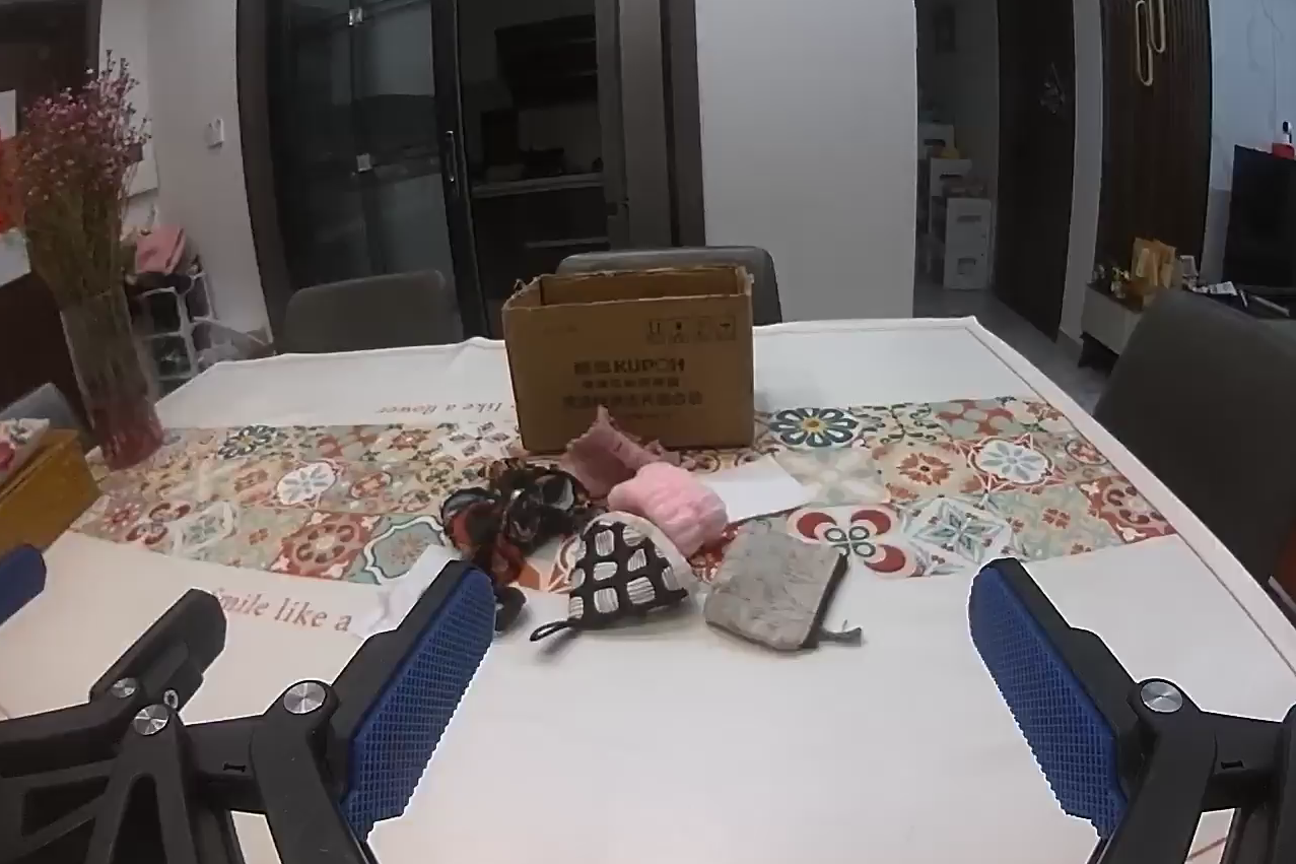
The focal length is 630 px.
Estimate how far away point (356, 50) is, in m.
1.510
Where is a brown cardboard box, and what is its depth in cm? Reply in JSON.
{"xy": [657, 345], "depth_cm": 55.6}
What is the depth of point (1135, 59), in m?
2.004
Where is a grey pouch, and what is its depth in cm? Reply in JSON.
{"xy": [774, 584], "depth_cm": 40.0}
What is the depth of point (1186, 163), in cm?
217.5
